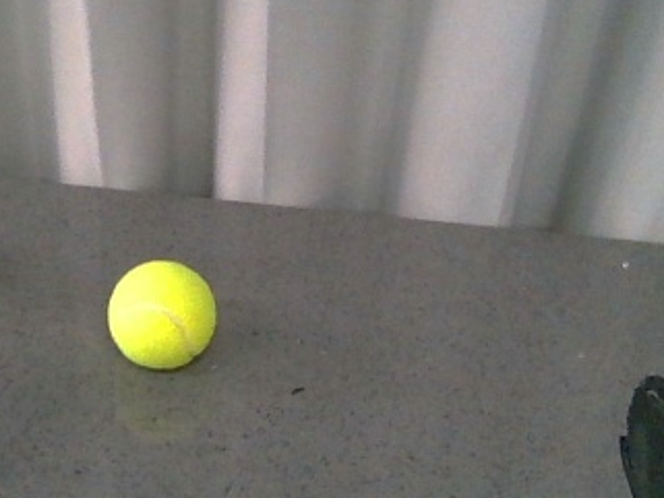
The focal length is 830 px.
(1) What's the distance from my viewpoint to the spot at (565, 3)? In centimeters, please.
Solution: 63.5
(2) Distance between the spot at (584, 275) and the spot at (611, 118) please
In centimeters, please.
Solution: 13.5
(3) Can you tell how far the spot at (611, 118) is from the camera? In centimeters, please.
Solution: 70.7
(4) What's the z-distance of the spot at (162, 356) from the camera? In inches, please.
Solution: 19.6
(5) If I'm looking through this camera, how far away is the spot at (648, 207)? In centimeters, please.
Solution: 72.6
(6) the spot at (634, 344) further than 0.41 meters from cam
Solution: yes
